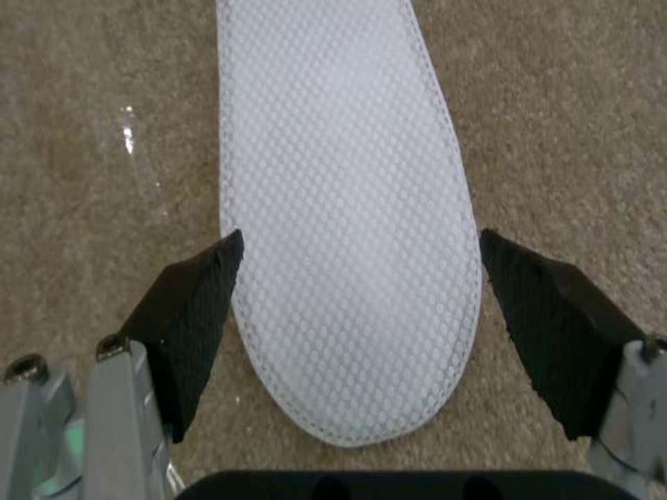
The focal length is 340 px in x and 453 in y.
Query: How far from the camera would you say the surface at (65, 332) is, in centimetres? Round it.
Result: roughly 15 cm
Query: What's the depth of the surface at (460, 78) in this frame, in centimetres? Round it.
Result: roughly 18 cm
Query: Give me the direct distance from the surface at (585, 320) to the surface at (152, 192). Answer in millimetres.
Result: roughly 171 mm
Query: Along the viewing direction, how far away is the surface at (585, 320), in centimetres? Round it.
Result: roughly 8 cm
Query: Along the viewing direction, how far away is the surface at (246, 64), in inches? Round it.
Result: roughly 7 in
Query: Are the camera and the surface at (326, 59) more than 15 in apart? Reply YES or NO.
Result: NO
